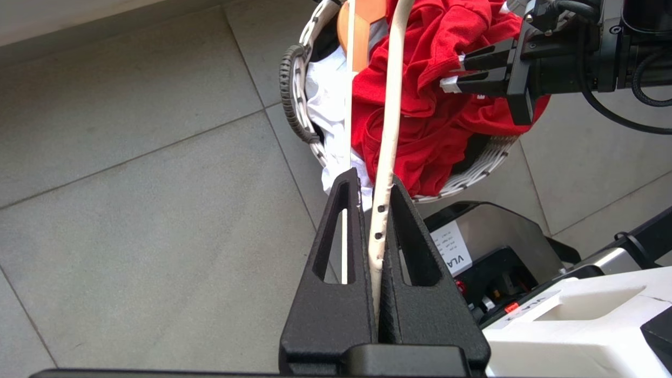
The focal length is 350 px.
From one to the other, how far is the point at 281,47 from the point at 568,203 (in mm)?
889

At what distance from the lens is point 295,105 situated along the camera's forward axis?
481 millimetres

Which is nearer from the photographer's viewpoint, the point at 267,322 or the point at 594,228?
the point at 267,322

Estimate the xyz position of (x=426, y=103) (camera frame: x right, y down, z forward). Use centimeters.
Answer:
(11.5, -10.8, 44.7)

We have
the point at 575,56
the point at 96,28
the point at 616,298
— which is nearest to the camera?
the point at 575,56

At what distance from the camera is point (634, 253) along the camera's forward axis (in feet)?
1.99

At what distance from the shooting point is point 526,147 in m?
0.96

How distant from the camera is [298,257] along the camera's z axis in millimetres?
836

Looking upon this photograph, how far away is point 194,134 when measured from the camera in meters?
0.77

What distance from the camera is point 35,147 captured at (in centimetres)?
70.1

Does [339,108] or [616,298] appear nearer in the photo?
[616,298]

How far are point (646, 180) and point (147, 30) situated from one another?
4.650 feet

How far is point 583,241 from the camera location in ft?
3.38

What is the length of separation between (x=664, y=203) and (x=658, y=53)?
1133 millimetres

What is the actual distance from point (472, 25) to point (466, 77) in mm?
90

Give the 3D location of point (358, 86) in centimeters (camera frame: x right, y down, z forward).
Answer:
(3.1, -13.5, 46.5)

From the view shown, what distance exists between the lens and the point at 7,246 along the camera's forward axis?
69.6 cm

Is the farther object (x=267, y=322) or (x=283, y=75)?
(x=267, y=322)

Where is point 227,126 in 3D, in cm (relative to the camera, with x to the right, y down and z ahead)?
(-24.1, -13.9, 78.6)

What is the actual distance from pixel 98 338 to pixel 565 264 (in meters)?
1.03

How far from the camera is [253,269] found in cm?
81.4

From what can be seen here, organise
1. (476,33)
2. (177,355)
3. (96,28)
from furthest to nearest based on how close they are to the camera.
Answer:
(177,355)
(96,28)
(476,33)

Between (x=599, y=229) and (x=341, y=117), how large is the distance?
973mm
